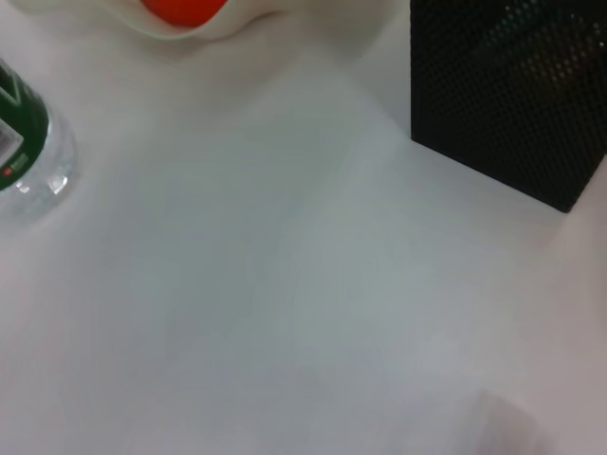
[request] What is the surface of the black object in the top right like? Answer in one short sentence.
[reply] It is covered in a fine mesh of tiny holes.
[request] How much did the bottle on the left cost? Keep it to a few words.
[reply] Can't tell from the photo.
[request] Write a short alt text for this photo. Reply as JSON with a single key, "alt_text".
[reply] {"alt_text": "A mostly empty white surface with a clear and green bottle, a black mesh object and something red in a white holder around the edges."}
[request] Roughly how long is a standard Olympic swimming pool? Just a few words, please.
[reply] 50 metres
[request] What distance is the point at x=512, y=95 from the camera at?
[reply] 7.2 inches
